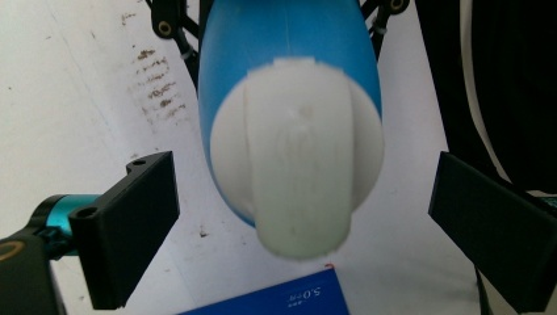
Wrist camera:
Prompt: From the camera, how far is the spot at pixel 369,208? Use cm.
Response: Somewhere near 28.7 cm.

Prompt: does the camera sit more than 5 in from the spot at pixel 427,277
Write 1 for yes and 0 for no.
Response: 1

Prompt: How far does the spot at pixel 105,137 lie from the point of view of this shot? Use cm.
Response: 26.7 cm or so.

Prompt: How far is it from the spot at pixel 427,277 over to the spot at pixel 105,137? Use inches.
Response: It comes to 14.1 in.

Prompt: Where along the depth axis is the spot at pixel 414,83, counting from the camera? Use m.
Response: Its depth is about 0.261 m.

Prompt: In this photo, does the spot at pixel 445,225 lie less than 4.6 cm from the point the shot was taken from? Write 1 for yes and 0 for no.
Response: 0

